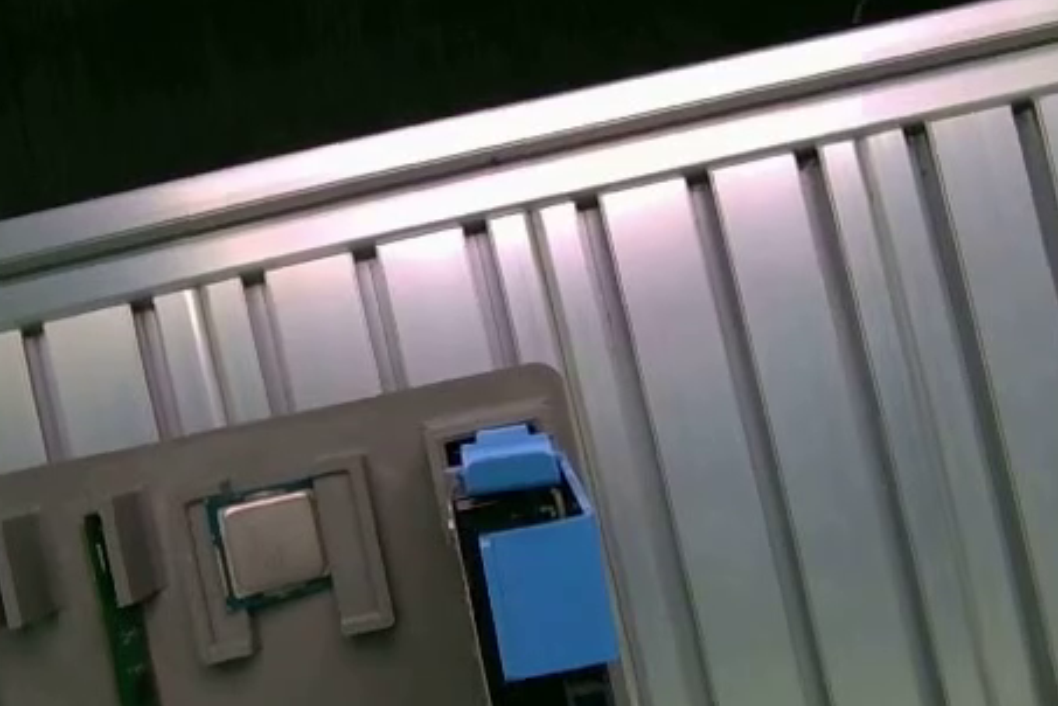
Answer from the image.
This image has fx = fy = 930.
<question>Teleop here, how wide is the square silver processor chip located at column 272, row 541 so I can set the jaws?</question>
<answer>3.1 cm</answer>
